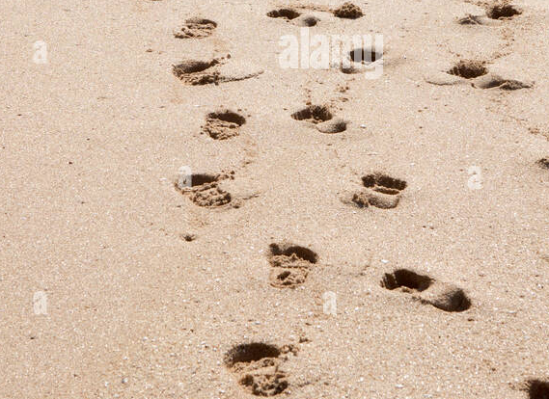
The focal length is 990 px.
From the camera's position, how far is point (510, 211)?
238 cm

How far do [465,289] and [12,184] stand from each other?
114cm

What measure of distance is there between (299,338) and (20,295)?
24.1 inches

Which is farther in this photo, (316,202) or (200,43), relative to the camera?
(200,43)

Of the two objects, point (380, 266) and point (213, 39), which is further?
point (213, 39)

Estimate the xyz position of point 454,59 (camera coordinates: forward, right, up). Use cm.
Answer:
(299, 55, 43)

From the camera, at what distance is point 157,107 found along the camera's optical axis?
9.26 feet

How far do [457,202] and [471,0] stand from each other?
1.12m

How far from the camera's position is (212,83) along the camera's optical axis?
2.93 meters

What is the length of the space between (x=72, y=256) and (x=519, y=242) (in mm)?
1021

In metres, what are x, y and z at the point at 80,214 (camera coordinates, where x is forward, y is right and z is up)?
(2.42, -0.46, -0.03)

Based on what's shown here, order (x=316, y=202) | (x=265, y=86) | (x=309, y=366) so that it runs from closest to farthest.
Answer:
(x=309, y=366), (x=316, y=202), (x=265, y=86)

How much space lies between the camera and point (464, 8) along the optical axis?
325 cm

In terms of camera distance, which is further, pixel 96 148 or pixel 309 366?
pixel 96 148

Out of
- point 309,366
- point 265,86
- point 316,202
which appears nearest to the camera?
point 309,366

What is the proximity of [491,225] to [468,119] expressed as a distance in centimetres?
47

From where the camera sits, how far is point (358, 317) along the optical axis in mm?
2123

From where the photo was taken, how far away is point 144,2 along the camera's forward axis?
334cm

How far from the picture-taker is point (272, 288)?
2.20 metres

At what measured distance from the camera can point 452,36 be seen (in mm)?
3104

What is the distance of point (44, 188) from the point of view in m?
2.50

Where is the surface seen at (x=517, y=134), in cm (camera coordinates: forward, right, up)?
(264, 66, 17)

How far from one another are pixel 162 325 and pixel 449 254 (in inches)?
25.9
